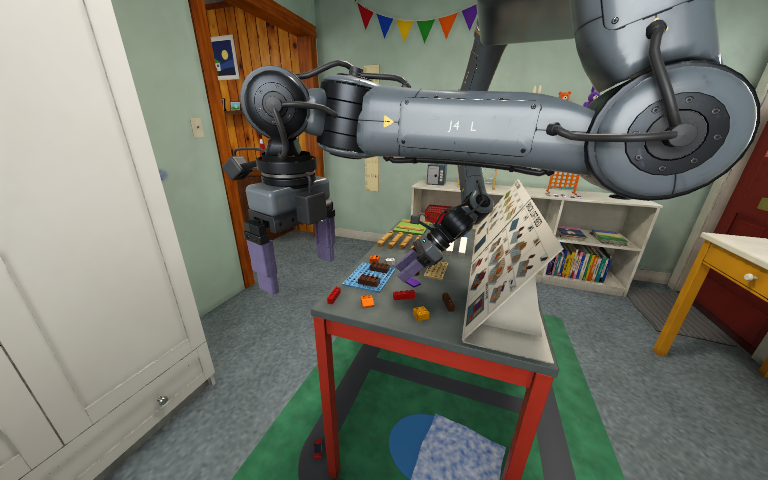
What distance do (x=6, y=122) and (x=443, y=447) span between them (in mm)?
1716

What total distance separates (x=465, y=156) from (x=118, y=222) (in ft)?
3.861

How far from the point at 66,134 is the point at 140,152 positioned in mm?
180

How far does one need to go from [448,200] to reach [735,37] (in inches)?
84.46

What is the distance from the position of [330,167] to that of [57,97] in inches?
95.39

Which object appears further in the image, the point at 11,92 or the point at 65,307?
the point at 65,307

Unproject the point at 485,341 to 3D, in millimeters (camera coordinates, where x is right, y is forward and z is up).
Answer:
(239, 649, -239)

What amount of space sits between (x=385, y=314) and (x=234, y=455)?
969 mm

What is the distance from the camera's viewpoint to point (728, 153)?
0.191m

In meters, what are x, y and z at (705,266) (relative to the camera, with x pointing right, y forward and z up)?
(1.655, 1.419, -0.136)

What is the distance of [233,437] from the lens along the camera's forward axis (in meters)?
1.171

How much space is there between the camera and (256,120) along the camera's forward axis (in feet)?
0.927

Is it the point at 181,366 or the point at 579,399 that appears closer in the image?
the point at 181,366

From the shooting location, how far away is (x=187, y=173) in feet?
5.563

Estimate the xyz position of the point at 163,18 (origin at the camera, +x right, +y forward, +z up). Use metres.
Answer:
(-1.172, 1.466, 1.178)

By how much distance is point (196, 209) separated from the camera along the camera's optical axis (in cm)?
178.1

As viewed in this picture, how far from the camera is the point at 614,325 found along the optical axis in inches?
74.58

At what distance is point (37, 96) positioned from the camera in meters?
0.729

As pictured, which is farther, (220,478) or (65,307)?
(220,478)

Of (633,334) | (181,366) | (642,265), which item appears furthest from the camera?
(642,265)

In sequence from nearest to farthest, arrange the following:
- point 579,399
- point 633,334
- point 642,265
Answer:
point 579,399
point 633,334
point 642,265

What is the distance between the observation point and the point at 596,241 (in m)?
2.211

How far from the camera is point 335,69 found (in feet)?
8.993
